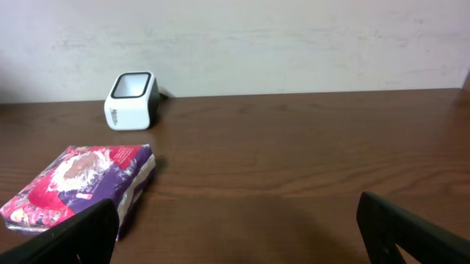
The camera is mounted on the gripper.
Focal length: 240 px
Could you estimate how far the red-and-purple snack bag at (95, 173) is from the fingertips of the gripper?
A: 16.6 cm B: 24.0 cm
B: 24.0 cm
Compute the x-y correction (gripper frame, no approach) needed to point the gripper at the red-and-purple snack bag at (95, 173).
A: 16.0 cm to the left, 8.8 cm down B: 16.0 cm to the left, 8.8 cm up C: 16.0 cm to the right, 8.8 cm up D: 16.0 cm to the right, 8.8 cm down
A: 16.0 cm to the left, 8.8 cm down
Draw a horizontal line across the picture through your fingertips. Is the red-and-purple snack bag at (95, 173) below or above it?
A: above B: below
A: above
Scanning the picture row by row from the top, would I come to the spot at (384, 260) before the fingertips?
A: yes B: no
B: no
